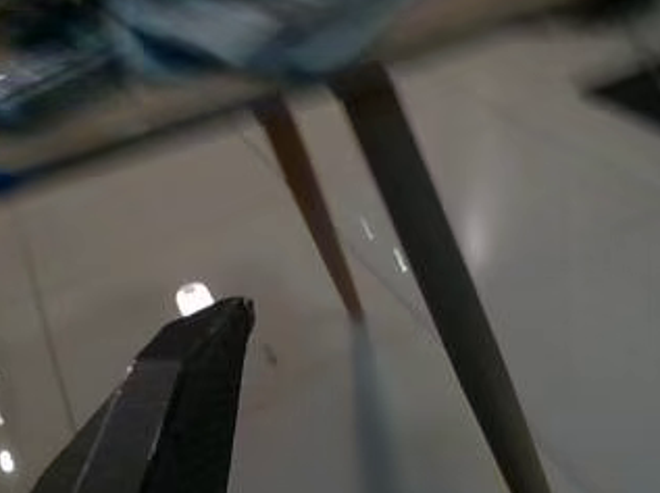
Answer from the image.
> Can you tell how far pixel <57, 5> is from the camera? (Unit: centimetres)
59.8
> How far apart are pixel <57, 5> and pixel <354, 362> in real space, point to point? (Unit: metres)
0.795
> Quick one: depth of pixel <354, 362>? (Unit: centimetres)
127.9
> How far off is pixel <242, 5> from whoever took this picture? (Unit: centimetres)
50.8
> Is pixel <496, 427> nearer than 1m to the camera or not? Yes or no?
Yes.
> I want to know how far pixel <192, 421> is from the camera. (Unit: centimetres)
8.7
